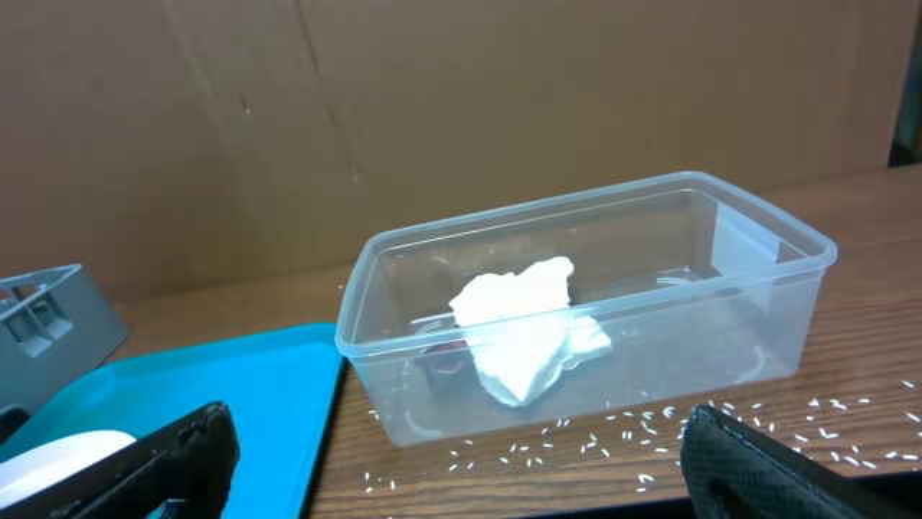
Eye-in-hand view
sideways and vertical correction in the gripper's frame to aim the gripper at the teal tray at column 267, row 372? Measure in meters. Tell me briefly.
The gripper should go 0.185 m left and 0.216 m down.

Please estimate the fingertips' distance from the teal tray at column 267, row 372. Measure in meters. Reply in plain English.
Straight-line range from the fingertips to the teal tray at column 267, row 372: 0.406 m.

